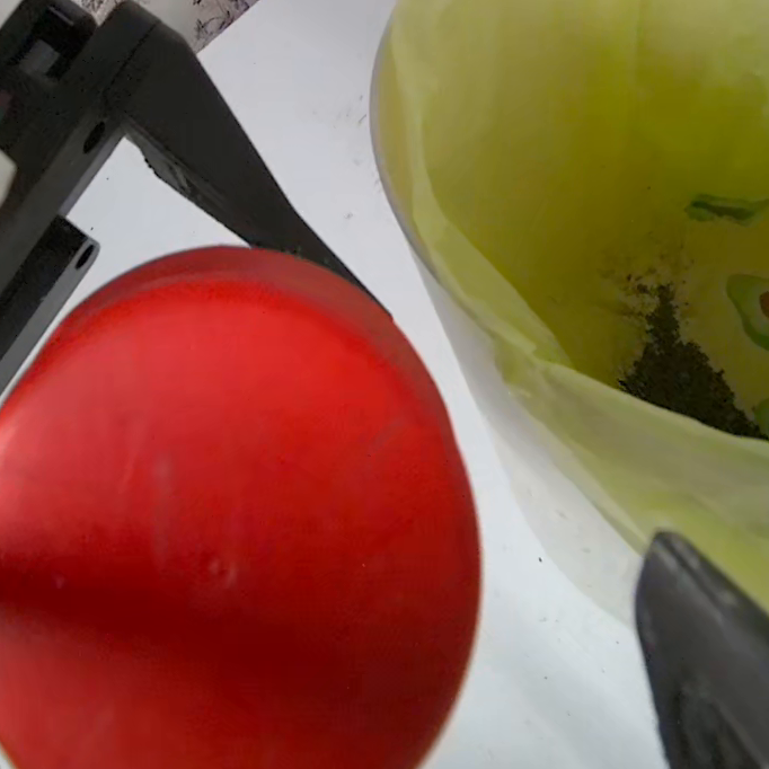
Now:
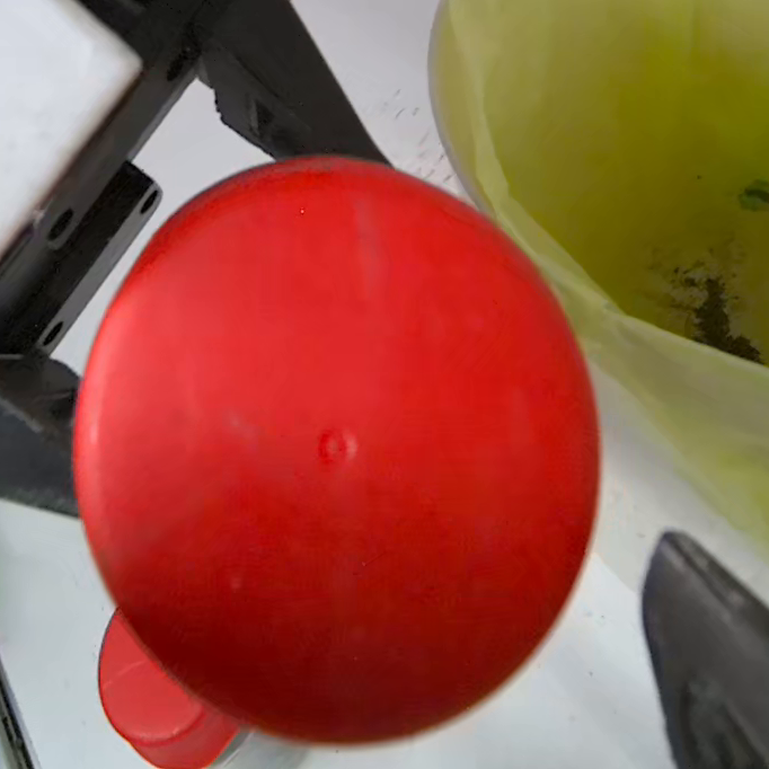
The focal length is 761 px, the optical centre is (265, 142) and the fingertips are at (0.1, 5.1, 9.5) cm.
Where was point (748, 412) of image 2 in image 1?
[666, 461]
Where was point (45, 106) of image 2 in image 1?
out of view
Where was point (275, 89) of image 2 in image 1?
[192, 163]
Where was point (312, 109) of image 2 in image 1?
[229, 182]
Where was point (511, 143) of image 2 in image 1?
[456, 172]
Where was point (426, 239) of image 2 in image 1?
[317, 363]
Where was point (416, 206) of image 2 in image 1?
[304, 320]
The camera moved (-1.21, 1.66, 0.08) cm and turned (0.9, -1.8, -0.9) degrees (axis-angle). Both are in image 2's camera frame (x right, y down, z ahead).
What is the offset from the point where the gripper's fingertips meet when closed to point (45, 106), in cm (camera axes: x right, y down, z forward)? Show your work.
Same point in image 1: out of view, so can't triangulate
Depth ≈ 8.4 cm
Right of the camera = (x - centre x) * depth / focal length = (45 - 265) * 8.4 / 761 = -2.4 cm
Down from the camera = (y - centre y) * depth / focal length = (106 - 142) * 8.4 / 761 = -0.4 cm
From the fingertips = (right, down, depth) - fingertips = (-2.4, -0.4, 8.4) - (0.1, 5.1, 9.5) = (-2.5, -5.5, -1.1) cm
Would closing now pinch that exact spot? no
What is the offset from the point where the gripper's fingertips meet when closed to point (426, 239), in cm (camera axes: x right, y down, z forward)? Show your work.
Same point in image 1: (317, 363)
Lens distortion: small
Corrected for the turn = (317, 363) rotated by (-0.9, 1.8, 0.9) degrees = (338, 378)
Shift in y = 378 - 239 = 139 px
Pixels from centre = 378 - 142 = 236 px
Depth = (focal length * move down - pixels from centre * move ahead) / shift = (761 * 1.66 - 236 * 0.08) / 139 = (1263.26 - 18.88) / 139 = 1244.38 / 139 = 9.0 cm
Right of the camera = (x - centre x) * depth / focal length = (426 - 265) * 9.0 / 761 = 1.9 cm
Down from the camera = (y - centre y) * depth / focal length = (239 - 142) * 9.0 / 761 = 1.1 cm
From the fingertips = (right, down, depth) - fingertips = (1.9, 1.1, 9.0) - (0.1, 5.1, 9.5) = (1.8, -4.0, -0.5) cm
Would closing now pinch that exact spot? no
